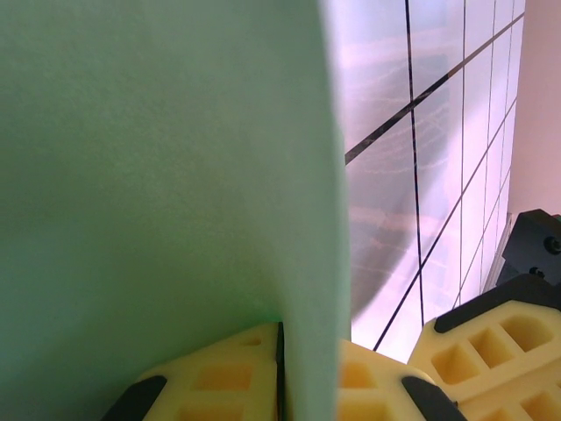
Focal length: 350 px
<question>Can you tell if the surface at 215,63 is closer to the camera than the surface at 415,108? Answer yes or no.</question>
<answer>Yes.</answer>
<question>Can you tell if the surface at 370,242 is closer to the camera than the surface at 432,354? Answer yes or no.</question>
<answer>No.</answer>
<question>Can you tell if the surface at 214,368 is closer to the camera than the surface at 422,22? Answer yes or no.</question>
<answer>Yes.</answer>
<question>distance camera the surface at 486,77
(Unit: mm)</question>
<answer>292</answer>
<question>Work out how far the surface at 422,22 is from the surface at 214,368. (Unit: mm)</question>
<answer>176</answer>
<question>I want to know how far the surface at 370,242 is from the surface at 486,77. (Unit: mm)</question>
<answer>236</answer>
